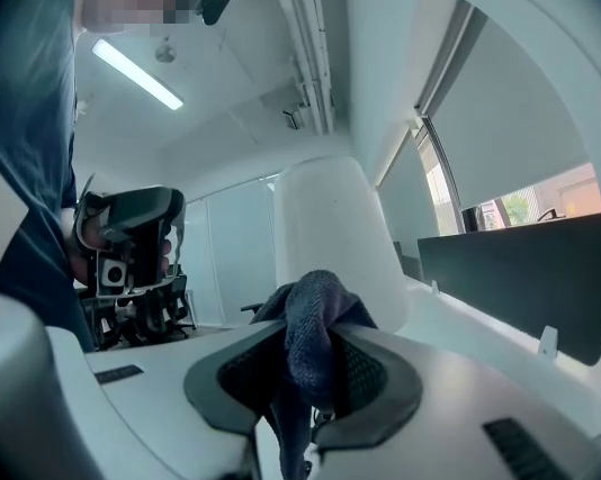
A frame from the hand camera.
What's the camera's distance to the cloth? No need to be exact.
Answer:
About 0.08 metres.
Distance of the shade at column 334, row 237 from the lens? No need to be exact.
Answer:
About 0.15 metres.
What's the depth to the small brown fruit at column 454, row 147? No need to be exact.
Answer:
No small brown fruit in this image.
